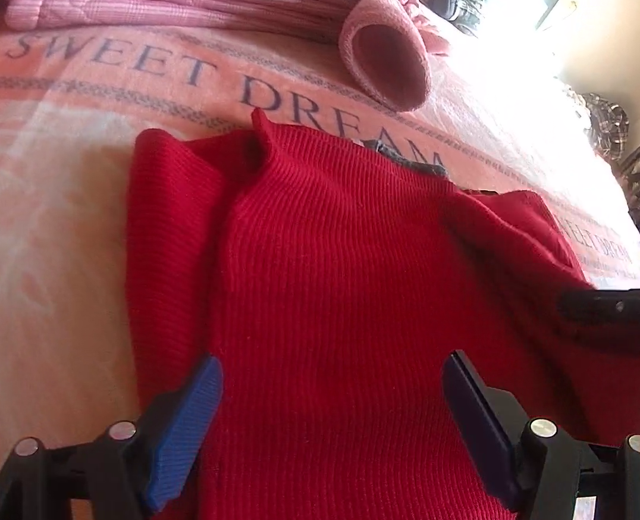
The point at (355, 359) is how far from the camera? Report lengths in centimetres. 16.8 centimetres
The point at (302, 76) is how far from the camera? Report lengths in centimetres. 30.9 centimetres
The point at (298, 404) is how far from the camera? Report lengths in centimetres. 14.4 centimetres
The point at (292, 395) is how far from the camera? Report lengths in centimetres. 14.6 centimetres
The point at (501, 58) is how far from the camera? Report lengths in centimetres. 100.4 centimetres
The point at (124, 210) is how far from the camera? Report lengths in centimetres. 16.5 centimetres
